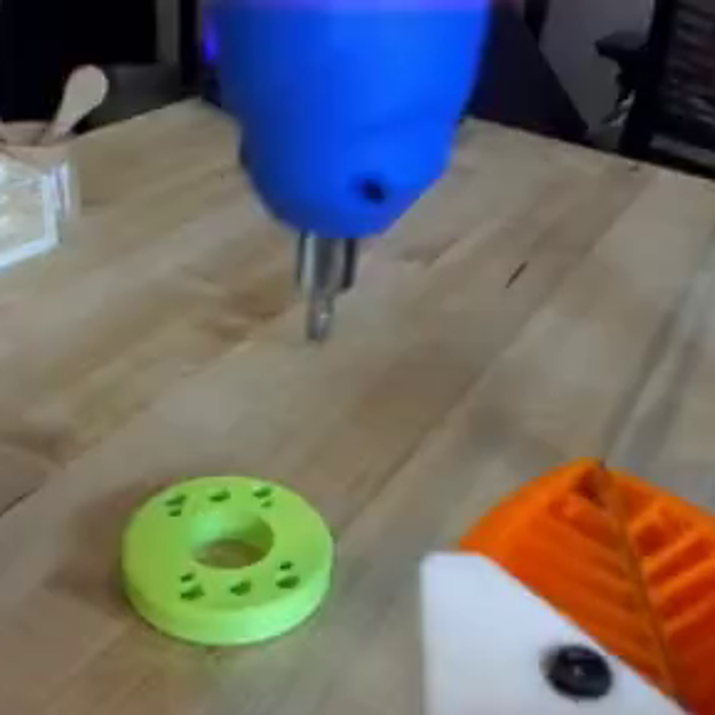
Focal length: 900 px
Q1. Can the hand, opened 20 cm, get around the lime-green disc located at (227, 544)?
A1. Yes.

Q2. Range to the lime-green disc located at (227, 544)? Answer in cm.
A2. 39.7 cm.

